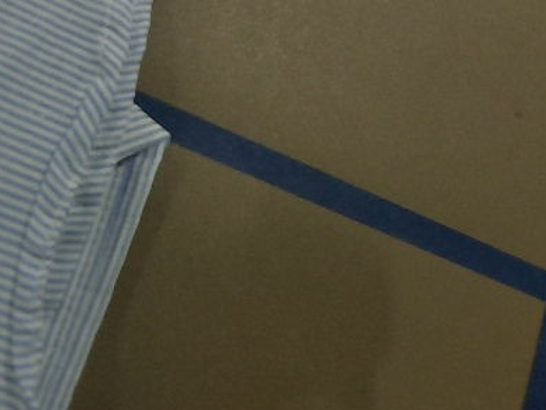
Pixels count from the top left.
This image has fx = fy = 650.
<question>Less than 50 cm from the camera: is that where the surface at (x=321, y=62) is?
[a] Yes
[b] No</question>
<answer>a</answer>
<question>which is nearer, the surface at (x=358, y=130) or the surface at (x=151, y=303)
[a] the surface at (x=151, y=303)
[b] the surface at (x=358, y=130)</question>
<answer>a</answer>
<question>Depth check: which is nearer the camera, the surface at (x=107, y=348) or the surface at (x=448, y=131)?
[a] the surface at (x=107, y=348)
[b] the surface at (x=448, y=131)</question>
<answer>a</answer>
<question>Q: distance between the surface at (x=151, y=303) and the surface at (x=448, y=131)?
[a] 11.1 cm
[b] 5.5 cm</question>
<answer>a</answer>
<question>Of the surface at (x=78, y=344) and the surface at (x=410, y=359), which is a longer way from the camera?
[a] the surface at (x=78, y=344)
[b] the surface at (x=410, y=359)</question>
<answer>b</answer>
